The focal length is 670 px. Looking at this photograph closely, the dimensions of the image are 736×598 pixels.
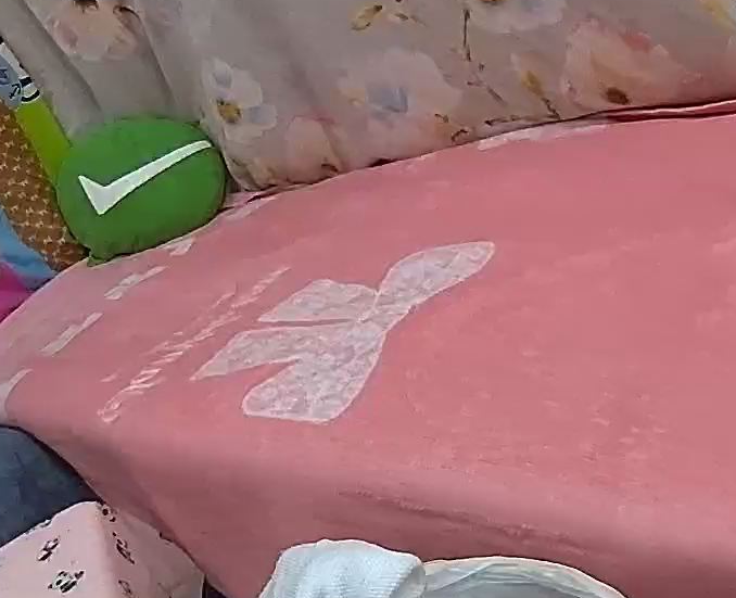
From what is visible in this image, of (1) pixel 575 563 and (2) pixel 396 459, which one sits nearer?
(1) pixel 575 563

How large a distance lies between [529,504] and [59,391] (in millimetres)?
621

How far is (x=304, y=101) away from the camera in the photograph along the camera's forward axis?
1.137m

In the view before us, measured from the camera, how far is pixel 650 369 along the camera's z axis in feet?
1.232

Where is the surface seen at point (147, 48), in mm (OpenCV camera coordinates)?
(-410, -515, 1220)

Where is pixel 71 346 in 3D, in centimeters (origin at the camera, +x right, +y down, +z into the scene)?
(-41.6, 5.4, 88.8)

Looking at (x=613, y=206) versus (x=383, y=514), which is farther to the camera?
(x=613, y=206)

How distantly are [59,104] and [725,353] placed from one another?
135.5 centimetres

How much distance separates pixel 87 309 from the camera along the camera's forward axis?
3.376 ft

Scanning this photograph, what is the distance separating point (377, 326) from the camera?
56.1 centimetres

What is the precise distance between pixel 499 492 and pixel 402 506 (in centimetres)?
6.6

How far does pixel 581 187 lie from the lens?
2.198 ft

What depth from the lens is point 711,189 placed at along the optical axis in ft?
1.820

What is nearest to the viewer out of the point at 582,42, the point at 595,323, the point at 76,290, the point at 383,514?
the point at 383,514

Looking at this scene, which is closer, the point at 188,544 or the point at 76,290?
the point at 188,544

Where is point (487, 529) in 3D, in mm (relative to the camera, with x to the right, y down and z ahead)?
(66, 120, 341)

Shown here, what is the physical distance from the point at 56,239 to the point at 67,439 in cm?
72.1

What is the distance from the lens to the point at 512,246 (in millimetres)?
600

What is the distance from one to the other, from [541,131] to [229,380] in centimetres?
59.4

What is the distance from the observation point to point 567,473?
0.330m

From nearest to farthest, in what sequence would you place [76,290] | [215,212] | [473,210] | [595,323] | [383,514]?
[383,514]
[595,323]
[473,210]
[76,290]
[215,212]

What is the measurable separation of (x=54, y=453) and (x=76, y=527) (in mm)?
364

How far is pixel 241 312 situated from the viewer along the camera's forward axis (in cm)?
72.0
